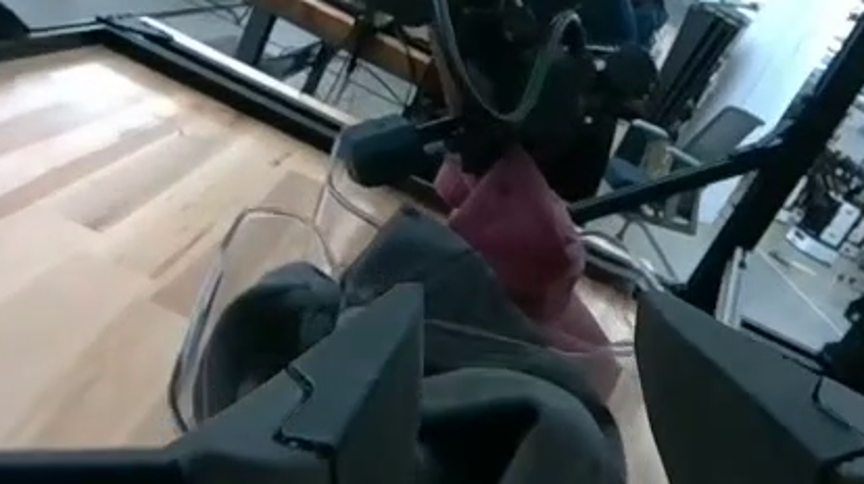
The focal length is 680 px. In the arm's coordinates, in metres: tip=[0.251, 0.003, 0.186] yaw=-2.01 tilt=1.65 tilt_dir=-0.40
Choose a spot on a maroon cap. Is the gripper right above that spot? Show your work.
Maroon cap: at (539, 272)
Where the gripper would land: below the image
Error right in the image ~ 0.056 m
Error up in the image ~ 0.260 m
Image right, in the arm's axes = (cos(yaw), sin(yaw)) = (cos(-2.01), sin(-2.01)) = (-0.425, -0.905)
Image up, in the arm's axes = (-sin(yaw), cos(yaw)) = (0.905, -0.425)
Move = error right * image right + error up * image up = 0.056 * (-0.425, -0.905) + 0.260 * (0.905, -0.425) = (0.212, -0.161) m
New position = tip + move = (0.251, 0.003) + (0.212, -0.161) = (0.463, -0.158) m
Distance to move = sqrt(0.212**2 + (-0.161)**2) = 0.266 m
Lined up (within 0.02 m)? 0.266 >= 0.02, so no
